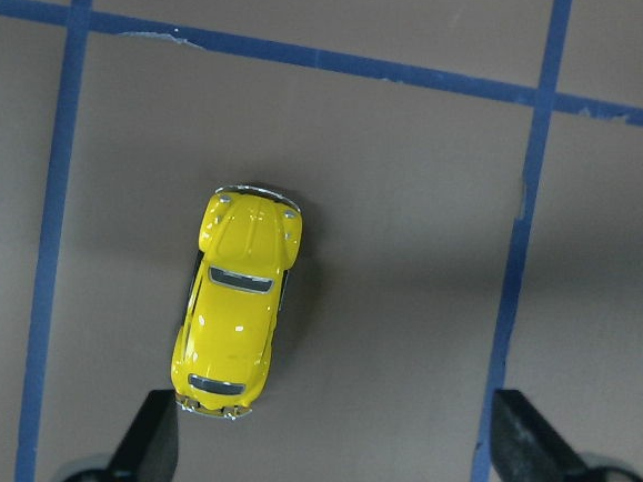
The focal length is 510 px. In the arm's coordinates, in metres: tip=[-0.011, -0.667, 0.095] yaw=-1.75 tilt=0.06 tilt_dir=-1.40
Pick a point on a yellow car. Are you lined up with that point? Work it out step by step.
Yellow car: at (251, 226)
Spot straight below the gripper: (305, 318)
Error right in the picture ~ -0.025 m
Error up in the picture ~ 0.048 m
Picture right, in the arm's axes = (cos(yaw), sin(yaw)) = (cos(-1.75), sin(-1.75)) = (-0.178, -0.984)
Picture up, in the arm's axes = (-sin(yaw), cos(yaw)) = (0.984, -0.178)
Move = error right * picture right + error up * picture up = -0.025 * (-0.178, -0.984) + 0.048 * (0.984, -0.178) = (0.052, 0.016) m
Goal = tip + move = (-0.011, -0.667) + (0.052, 0.016) = (0.041, -0.651) m
Distance to move = sqrt(0.052**2 + 0.016**2) = 0.054 m
Lined up (within 0.02 m)? 0.054 >= 0.02, so no
